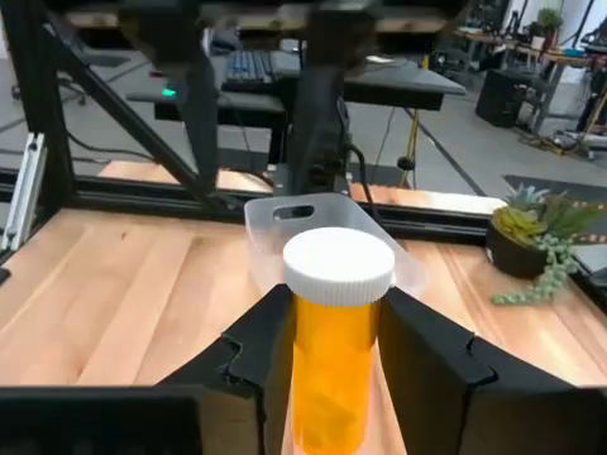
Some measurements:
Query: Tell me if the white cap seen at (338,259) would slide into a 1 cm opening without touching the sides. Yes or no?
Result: no
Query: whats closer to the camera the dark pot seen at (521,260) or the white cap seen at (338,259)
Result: the white cap
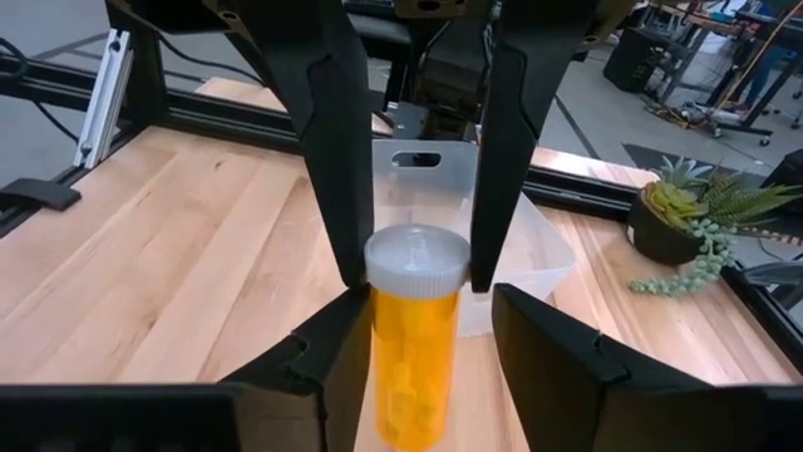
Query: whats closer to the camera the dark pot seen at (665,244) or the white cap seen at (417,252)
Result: the white cap
